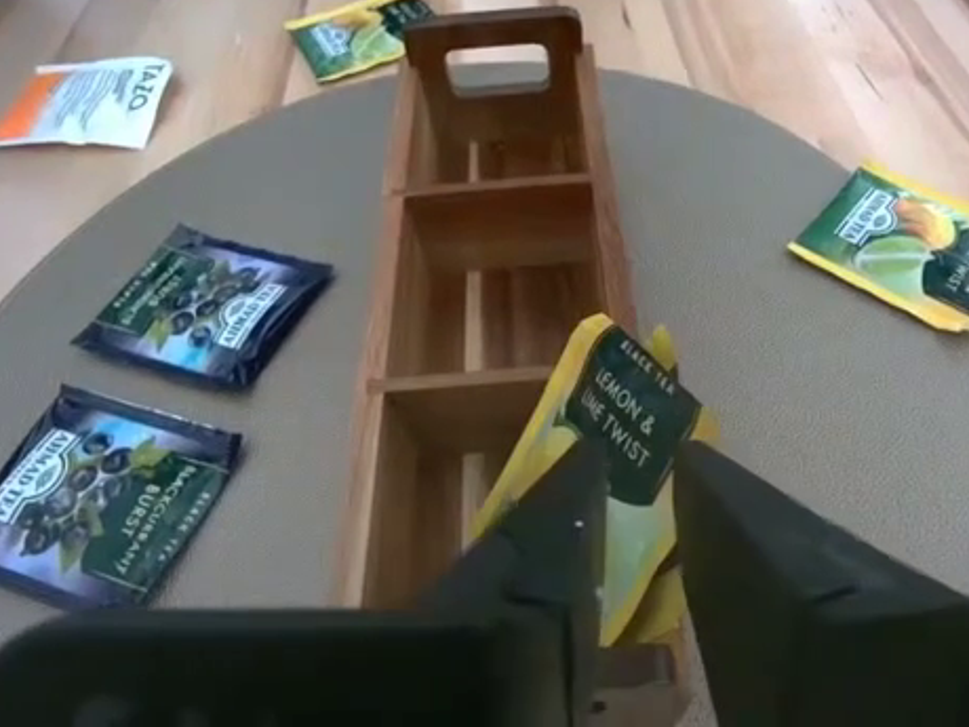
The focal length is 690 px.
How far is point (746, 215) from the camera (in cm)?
28.5
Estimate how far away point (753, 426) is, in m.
0.228
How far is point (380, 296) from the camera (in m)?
0.205
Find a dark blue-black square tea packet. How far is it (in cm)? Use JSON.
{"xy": [199, 319], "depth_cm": 25.5}
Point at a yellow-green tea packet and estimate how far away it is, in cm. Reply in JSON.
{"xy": [915, 245], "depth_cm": 26.3}
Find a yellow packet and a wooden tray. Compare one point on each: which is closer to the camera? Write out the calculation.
Yellow packet: pixel (348, 38), depth ≈ 36.8 cm
Wooden tray: pixel (504, 262), depth ≈ 25.8 cm
Depths: 25.8 < 36.8
Closer to the camera: wooden tray
